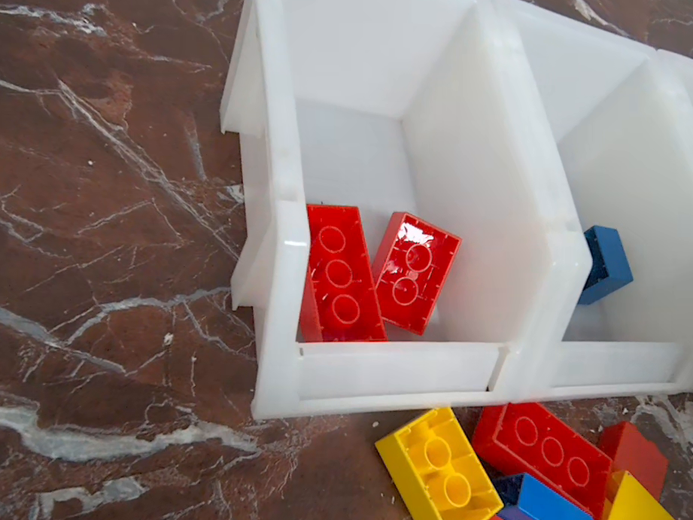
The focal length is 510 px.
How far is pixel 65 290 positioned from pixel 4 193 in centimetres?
4.7

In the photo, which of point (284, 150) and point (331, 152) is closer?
point (284, 150)

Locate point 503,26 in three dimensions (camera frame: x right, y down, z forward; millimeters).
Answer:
(75, -103, 260)

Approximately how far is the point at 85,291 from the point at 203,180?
0.246 feet

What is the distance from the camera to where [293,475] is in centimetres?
20.3

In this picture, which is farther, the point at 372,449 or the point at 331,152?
the point at 331,152

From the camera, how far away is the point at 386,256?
0.793ft

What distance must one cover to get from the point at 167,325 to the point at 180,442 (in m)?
0.046

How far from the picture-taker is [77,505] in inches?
6.67

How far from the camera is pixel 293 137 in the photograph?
0.587ft

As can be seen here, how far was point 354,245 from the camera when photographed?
9.43 inches

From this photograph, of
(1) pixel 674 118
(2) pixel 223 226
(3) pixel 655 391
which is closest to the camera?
(2) pixel 223 226

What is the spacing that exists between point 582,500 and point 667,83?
223mm

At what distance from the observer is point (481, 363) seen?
0.215 metres

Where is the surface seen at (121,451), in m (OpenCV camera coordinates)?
(-0.085, 0.067, 0.183)

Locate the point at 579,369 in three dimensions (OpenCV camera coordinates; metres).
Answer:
(0.110, 0.049, 0.239)

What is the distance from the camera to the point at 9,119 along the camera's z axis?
0.740 feet

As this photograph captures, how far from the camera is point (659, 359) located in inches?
10.24

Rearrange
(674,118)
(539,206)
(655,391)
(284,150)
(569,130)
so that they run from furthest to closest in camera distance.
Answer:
(569,130) → (674,118) → (655,391) → (539,206) → (284,150)

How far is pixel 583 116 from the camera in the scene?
1.126ft

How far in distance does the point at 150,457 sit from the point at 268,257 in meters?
0.087

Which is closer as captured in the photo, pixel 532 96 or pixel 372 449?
pixel 372 449

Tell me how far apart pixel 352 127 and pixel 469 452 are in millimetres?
179
